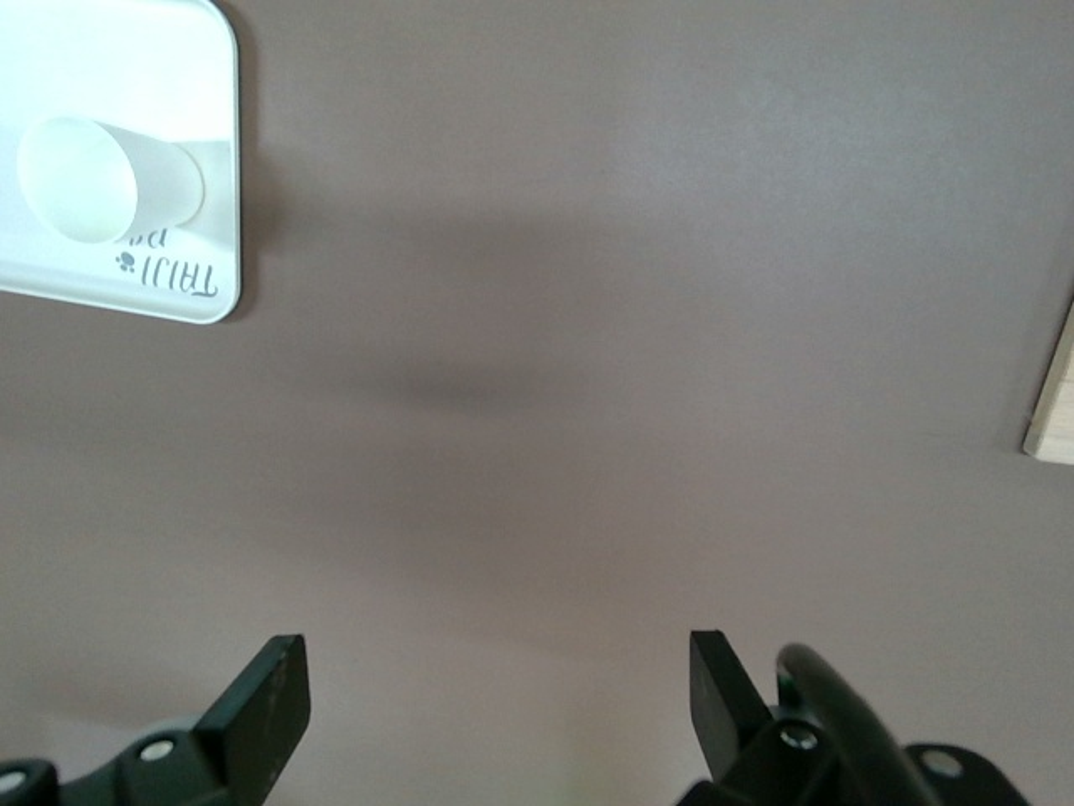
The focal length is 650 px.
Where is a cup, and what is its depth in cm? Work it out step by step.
Position in the image: (103, 183)
Edge pixels: (92, 241), (122, 129)
Size in pixels = sqrt((122 - 92)^2 + (241 - 129)^2) = 116 px
Actual size ≈ 7.2 cm
Depth = focal length * actual size / size in pixels = 650 * 7.2 / 116 = 40.3 cm
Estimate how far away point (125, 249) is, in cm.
48.4
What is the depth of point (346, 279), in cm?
46.8
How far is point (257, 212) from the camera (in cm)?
46.2
